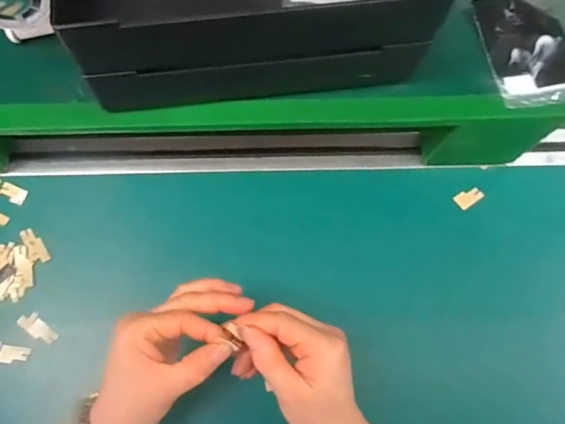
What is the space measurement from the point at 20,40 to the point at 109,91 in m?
0.110

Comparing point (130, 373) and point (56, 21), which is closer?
point (56, 21)

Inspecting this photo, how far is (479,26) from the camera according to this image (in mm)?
426

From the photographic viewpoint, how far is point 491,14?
16.94 inches

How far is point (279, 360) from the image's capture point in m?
0.324

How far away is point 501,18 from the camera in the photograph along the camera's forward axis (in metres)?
0.431

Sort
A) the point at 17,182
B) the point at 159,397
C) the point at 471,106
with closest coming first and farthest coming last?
the point at 159,397, the point at 471,106, the point at 17,182

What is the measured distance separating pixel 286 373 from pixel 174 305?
90 mm

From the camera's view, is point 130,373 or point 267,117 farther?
point 267,117

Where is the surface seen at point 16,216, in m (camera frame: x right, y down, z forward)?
(-0.266, 0.005, 0.469)

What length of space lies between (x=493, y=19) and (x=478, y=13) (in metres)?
0.014

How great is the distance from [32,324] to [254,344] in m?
0.246

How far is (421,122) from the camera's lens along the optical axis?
1.407ft

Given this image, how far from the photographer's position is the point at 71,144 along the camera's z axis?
1.615 feet

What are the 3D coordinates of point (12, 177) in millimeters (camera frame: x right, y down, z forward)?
(-274, -35, 474)

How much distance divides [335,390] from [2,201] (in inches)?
14.56

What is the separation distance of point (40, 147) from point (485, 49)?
42.7 cm

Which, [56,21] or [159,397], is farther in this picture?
[159,397]

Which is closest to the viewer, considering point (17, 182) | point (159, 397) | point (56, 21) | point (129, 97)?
point (56, 21)

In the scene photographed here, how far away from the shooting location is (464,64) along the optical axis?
41.5 centimetres

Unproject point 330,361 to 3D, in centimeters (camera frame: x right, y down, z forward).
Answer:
(3.1, 9.8, 32.3)

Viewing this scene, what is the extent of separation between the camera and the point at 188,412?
43.1 cm

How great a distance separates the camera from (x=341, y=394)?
12.99 inches
